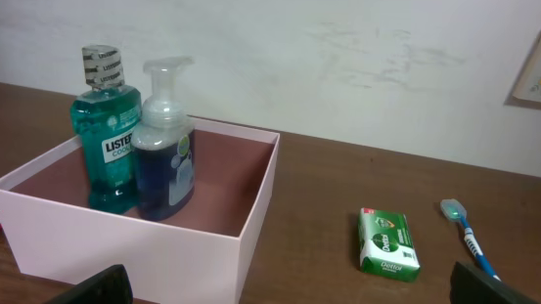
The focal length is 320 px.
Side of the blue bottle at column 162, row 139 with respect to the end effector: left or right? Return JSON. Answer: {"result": "left"}
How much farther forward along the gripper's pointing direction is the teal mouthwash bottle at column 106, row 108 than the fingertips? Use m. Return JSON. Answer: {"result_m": 0.212}
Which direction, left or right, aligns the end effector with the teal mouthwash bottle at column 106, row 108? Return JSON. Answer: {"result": "left"}
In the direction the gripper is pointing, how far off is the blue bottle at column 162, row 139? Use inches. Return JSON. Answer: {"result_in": 8.7}
